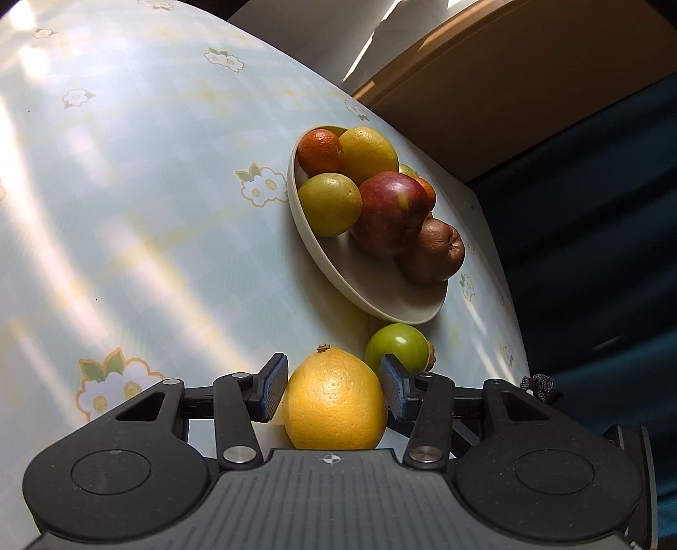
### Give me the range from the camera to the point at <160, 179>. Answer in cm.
16.6 cm.

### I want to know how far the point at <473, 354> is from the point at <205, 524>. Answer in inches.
About 14.7 in, straight-line.

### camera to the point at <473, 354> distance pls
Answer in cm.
Roughly 35.6 cm.

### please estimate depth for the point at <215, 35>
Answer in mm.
That's 250 mm.

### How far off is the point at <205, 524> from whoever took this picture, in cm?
Looks like 4.0 cm.

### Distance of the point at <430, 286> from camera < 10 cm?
Nope.

